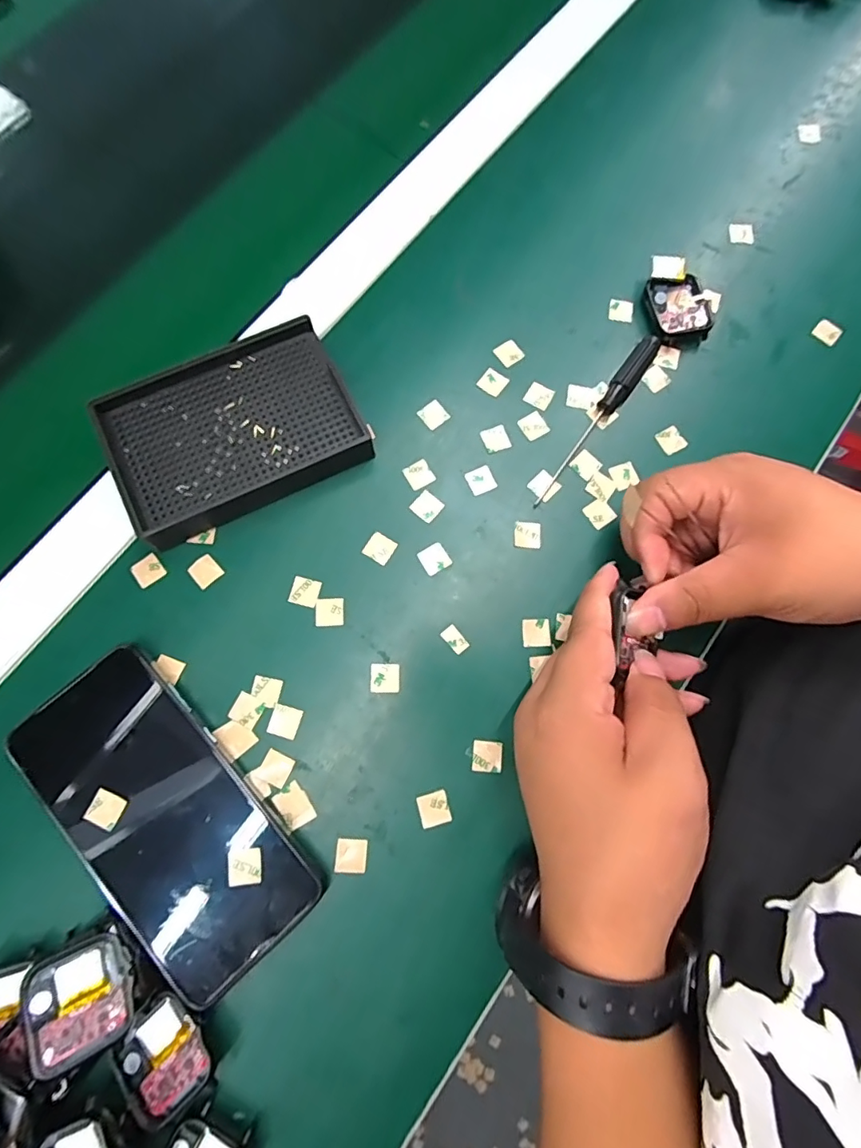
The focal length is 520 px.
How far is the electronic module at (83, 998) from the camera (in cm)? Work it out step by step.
Edges: (114, 933), (33, 1079)
Physical size across the line of sight ≈ 7.2 cm
Size in pixels = sqrt((114 - 33)^2 + (1079 - 933)^2) = 167 px
Distance = focal length * physical size / size in pixels = 520 * 7.2 / 167 = 22.4 cm
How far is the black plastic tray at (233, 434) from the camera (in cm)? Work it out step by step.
Edges: (116, 486), (344, 384)
Physical size across the line of sight ≈ 14.7 cm
Size in pixels = sqrt((344 - 116)^2 + (486 - 384)^2) = 250 px
Distance = focal length * physical size / size in pixels = 520 * 14.7 / 250 = 30.6 cm
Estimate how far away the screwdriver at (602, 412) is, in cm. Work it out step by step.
Edges: (656, 336), (535, 508)
Physical size across the line of sight ≈ 12.8 cm
Size in pixels = sqrt((656 - 535)^2 + (508 - 336)^2) = 210 px
Distance = focal length * physical size / size in pixels = 520 * 12.8 / 210 = 31.7 cm
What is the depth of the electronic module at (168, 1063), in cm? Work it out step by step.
Edges: (125, 1101), (200, 1027)
Physical size across the line of sight ≈ 4.8 cm
Size in pixels = sqrt((200 - 125)^2 + (1101 - 1027)^2) = 105 px
Distance = focal length * physical size / size in pixels = 520 * 4.8 / 105 = 23.8 cm
